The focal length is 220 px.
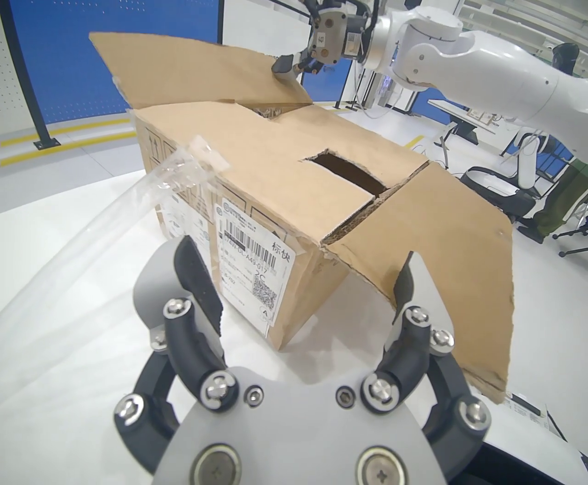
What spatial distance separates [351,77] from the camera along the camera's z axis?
397.6 cm

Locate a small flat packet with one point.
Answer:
(528,406)

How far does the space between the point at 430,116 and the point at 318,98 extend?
3.25 metres

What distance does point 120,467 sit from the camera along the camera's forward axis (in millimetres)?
144

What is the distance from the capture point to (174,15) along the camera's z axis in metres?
1.53

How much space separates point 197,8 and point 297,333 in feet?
8.35

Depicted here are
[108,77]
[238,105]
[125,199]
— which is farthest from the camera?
[108,77]

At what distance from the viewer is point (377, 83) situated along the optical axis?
15.512 feet

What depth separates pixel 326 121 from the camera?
0.34m

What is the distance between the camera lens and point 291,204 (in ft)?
0.48

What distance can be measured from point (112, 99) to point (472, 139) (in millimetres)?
3074

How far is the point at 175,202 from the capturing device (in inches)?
8.86

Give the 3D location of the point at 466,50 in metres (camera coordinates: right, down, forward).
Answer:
(0.233, -0.268, 0.274)

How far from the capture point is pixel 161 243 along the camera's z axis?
297 millimetres

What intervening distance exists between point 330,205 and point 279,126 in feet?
0.45

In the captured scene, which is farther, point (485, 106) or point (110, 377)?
point (485, 106)

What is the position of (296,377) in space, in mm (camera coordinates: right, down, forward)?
(-3, 137, 219)

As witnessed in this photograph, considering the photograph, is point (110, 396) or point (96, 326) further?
point (96, 326)
